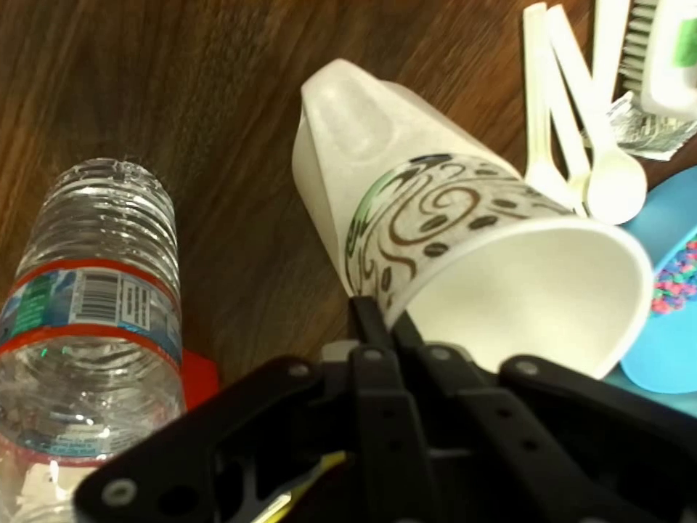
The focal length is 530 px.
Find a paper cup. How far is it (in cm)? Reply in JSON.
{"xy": [516, 278], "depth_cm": 19.1}
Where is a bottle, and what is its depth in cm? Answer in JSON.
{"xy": [78, 393], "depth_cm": 14.7}
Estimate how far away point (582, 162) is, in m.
0.32
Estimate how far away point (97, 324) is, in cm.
16.2
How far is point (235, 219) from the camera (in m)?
0.30
